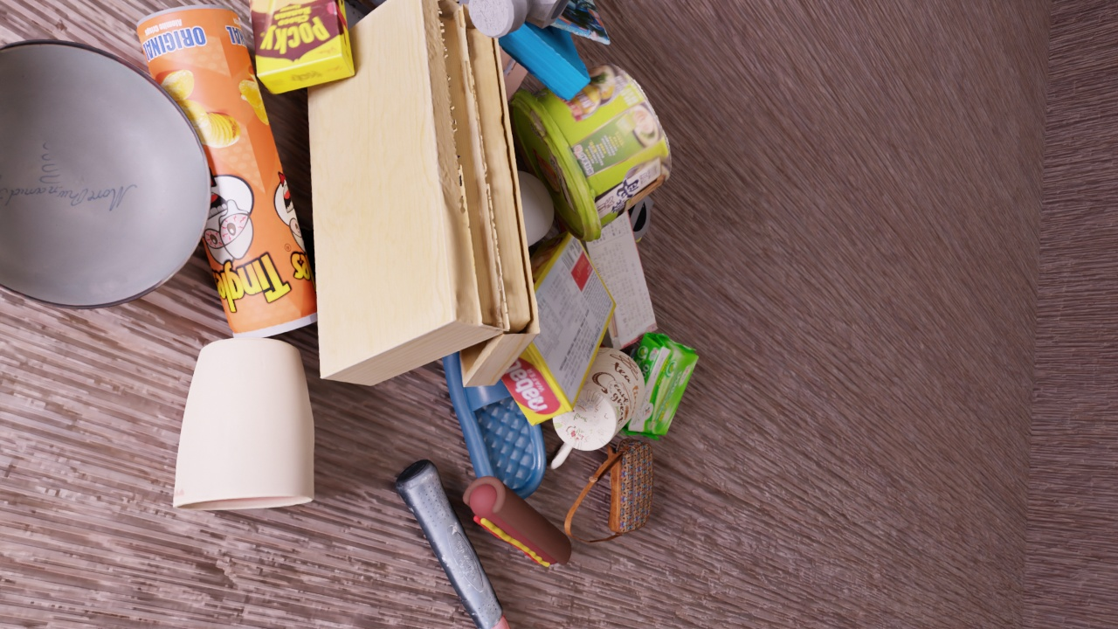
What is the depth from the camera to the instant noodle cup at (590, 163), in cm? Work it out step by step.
Edge pixels: (517, 92), (599, 237)
Real size parallel to the image plane: about 14.7 cm
Apparent size = sqrt((599 - 517)^2 + (237 - 92)^2) = 167 px
Focal length: about 800 px
Distance from the camera = focal length * real size / apparent size = 800 * 14.7 / 167 = 70.4 cm
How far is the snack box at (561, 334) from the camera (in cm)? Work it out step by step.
Edge pixels: (580, 241), (532, 425)
Real size parallel to the image plane: about 16.9 cm
Apparent size = sqrt((580 - 532)^2 + (425 - 241)^2) = 190 px
Distance from the camera = focal length * real size / apparent size = 800 * 16.9 / 190 = 71.2 cm
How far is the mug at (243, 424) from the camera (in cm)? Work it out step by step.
Edge pixels: (244, 338), (244, 508)
Real size parallel to the image plane: about 11.6 cm
Apparent size = 508 - 338 = 170 px
Distance from the camera = focal length * real size / apparent size = 800 * 11.6 / 170 = 54.6 cm
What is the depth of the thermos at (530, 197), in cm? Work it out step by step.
Edge pixels: (311, 264), (550, 200)
Real size parallel to the image plane: about 20.4 cm
Apparent size = sqrt((550 - 311)^2 + (264 - 200)^2) = 247 px
Distance from the camera = focal length * real size / apparent size = 800 * 20.4 / 247 = 66.1 cm
